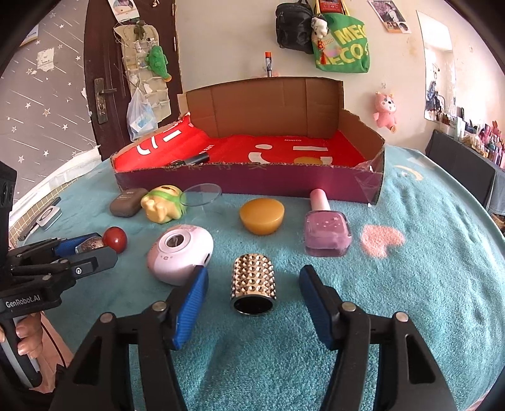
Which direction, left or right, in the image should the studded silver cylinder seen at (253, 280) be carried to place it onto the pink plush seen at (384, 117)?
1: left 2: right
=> 2
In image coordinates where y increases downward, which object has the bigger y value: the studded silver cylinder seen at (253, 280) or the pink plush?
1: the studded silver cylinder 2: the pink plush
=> 1
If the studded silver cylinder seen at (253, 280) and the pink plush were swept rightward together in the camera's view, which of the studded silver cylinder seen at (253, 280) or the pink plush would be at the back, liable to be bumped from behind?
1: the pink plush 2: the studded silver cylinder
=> 2
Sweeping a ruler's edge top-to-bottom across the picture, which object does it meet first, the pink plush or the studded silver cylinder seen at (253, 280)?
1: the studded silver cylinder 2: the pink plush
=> 2
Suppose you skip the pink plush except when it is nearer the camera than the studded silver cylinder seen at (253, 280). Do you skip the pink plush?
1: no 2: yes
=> 2
